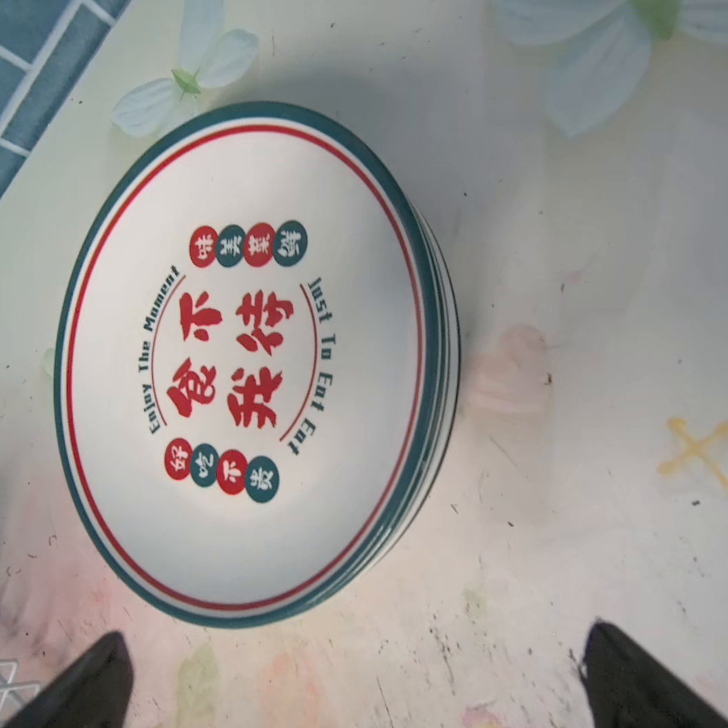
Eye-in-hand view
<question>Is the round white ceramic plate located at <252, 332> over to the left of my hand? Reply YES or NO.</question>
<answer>YES</answer>
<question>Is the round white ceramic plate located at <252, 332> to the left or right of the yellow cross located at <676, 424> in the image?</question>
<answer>left</answer>
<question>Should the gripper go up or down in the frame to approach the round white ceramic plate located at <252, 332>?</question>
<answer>up</answer>
